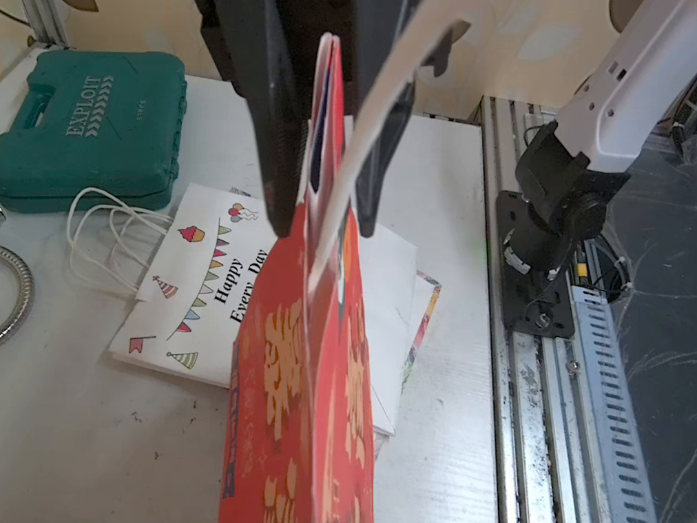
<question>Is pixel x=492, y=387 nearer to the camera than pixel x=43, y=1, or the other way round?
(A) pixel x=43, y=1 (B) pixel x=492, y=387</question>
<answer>B</answer>
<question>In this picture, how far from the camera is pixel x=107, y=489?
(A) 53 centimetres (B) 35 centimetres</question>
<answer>B</answer>
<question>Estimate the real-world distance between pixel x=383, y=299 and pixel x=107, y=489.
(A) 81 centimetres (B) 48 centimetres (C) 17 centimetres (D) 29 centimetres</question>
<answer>D</answer>
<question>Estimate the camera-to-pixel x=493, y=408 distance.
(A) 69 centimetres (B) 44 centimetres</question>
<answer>B</answer>
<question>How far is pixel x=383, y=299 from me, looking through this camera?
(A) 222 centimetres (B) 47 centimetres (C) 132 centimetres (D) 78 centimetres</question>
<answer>B</answer>
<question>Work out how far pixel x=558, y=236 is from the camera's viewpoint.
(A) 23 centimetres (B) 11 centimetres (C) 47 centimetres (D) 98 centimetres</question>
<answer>C</answer>
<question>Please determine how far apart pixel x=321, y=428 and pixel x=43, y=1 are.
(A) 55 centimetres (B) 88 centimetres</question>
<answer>B</answer>
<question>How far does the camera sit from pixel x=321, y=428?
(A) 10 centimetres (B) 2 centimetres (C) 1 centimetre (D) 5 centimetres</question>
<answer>A</answer>
